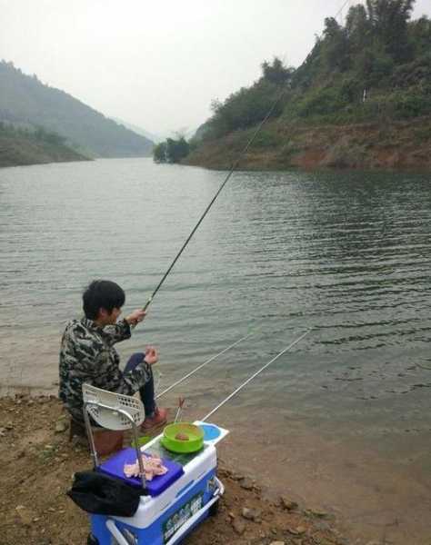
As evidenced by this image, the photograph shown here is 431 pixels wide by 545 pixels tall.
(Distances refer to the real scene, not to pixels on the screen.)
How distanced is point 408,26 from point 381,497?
3513 inches

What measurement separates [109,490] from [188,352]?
202 inches

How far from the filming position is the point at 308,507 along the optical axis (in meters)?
4.59

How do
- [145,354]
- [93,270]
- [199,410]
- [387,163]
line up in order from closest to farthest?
[145,354] → [199,410] → [93,270] → [387,163]

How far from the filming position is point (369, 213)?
74.0 feet

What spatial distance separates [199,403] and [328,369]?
221cm

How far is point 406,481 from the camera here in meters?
5.01

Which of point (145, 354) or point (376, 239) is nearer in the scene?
point (145, 354)

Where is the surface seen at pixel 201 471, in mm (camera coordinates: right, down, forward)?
(-108, 1535, 3758)

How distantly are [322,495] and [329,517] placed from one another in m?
0.32

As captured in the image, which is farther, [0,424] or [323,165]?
[323,165]

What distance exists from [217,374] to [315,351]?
1.83 metres

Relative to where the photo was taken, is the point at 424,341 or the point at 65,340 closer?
the point at 65,340

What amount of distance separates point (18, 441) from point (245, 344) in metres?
4.33

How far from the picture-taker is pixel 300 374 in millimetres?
7422

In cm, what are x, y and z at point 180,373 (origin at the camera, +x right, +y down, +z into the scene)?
(-54, 157, 759)

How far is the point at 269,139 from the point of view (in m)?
68.7

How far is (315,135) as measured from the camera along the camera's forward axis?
61812 millimetres

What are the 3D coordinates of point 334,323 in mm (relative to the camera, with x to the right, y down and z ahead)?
(2305, 998, 9492)

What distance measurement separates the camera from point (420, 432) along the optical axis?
19.3 feet

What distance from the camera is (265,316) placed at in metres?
10.0

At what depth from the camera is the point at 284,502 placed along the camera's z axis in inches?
179

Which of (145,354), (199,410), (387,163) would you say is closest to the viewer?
(145,354)
